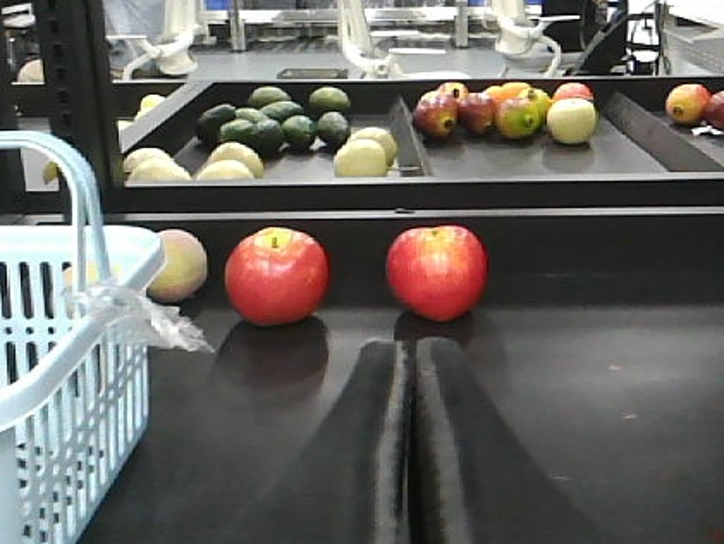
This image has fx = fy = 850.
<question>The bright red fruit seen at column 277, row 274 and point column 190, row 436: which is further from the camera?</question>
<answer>The bright red fruit seen at column 277, row 274.</answer>
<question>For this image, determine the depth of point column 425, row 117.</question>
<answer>1433 mm.</answer>
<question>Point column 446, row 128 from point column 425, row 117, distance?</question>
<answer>40 mm.</answer>
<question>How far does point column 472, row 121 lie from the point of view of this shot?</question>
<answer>1475 mm.</answer>
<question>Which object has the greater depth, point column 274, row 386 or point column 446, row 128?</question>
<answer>Point column 446, row 128.</answer>
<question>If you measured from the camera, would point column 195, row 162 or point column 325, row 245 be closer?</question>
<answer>Point column 325, row 245.</answer>
